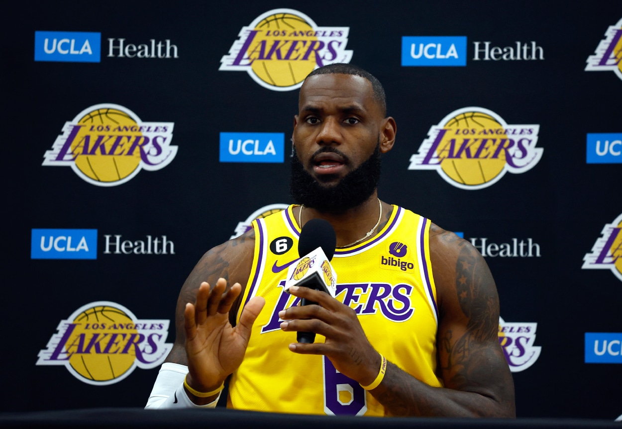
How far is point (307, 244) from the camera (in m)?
5.903
